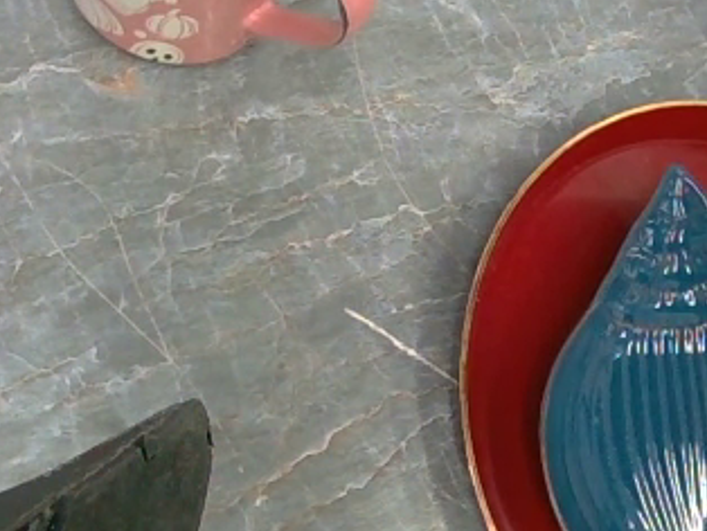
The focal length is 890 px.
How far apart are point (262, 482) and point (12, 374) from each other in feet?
0.333

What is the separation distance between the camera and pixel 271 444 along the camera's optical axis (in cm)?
35.9

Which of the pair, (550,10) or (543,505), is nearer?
(543,505)

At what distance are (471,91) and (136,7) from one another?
158 millimetres

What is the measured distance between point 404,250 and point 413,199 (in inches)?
1.00

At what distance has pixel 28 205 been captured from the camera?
0.365 metres

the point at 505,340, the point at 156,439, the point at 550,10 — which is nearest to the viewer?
the point at 156,439

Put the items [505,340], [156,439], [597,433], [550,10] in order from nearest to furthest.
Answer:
[156,439], [597,433], [505,340], [550,10]

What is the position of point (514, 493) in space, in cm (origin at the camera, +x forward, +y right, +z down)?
(36.0, 6.7, 9.5)

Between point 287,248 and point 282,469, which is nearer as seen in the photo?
point 282,469

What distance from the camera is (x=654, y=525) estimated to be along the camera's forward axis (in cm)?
35.1

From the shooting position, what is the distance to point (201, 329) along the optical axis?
0.366 metres

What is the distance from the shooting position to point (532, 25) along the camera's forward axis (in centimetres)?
44.7

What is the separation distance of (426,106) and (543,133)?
0.200 feet

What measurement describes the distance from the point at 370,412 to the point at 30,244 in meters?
0.149

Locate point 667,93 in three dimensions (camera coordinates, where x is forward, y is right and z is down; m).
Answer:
(0.456, 0.167, -0.092)

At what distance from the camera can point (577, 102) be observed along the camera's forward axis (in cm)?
44.1

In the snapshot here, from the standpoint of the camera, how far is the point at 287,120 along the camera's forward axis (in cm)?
40.1

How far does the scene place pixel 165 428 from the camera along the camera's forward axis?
0.132 meters

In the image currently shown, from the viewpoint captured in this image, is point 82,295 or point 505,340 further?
point 505,340

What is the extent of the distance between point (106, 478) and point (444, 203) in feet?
1.014

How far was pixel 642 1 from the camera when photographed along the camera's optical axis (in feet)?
1.542

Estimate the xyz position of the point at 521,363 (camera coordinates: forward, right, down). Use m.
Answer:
(0.382, 0.074, 0.043)
